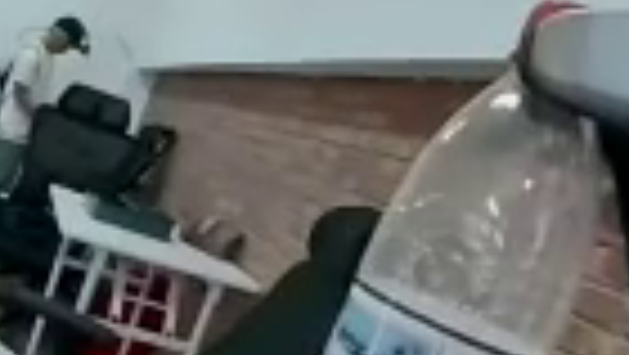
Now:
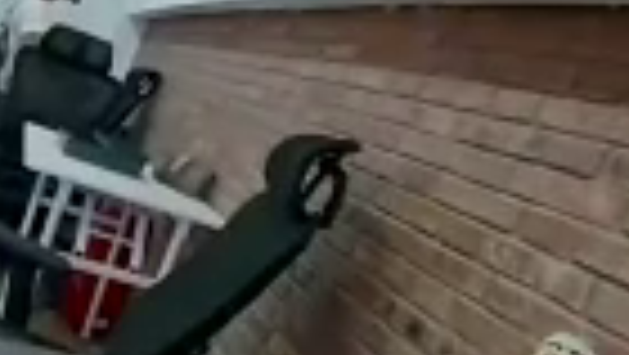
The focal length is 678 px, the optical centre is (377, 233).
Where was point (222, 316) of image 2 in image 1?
out of view
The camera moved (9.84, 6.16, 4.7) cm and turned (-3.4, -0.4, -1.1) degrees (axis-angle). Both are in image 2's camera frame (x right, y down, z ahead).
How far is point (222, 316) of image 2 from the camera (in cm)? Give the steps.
Match in image 1: out of view, so can't triangulate
Depth by eye ≈ 105.2 cm
